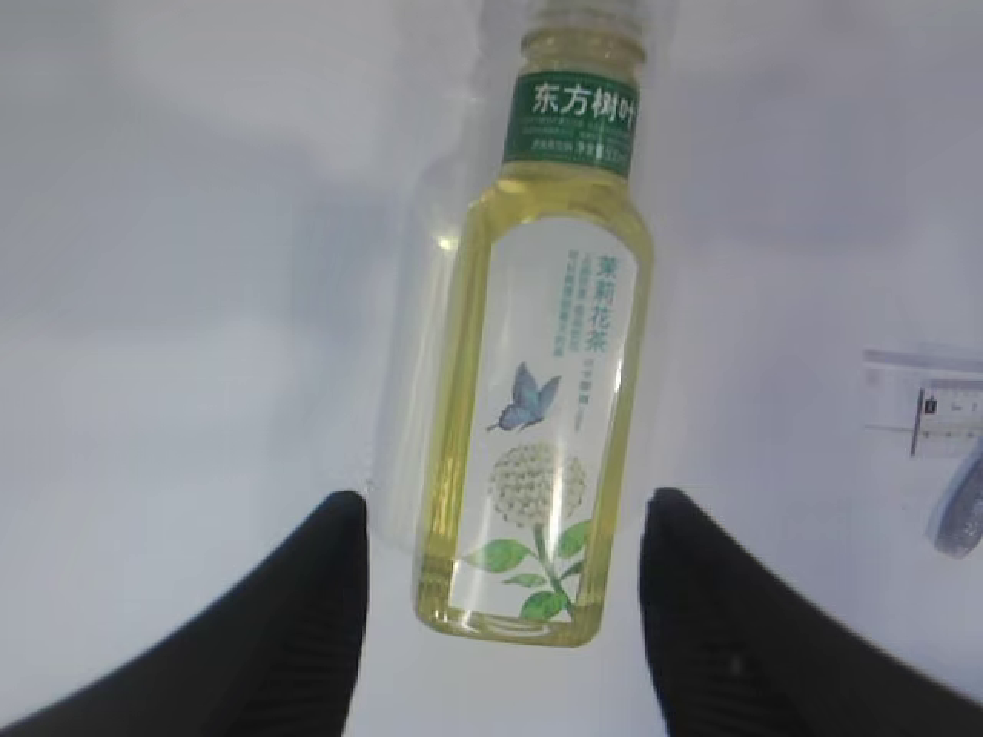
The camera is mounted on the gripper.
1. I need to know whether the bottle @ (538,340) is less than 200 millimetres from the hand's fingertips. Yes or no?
Yes.
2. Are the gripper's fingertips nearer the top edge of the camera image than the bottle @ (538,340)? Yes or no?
No.
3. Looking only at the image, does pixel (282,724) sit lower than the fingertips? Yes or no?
Yes.
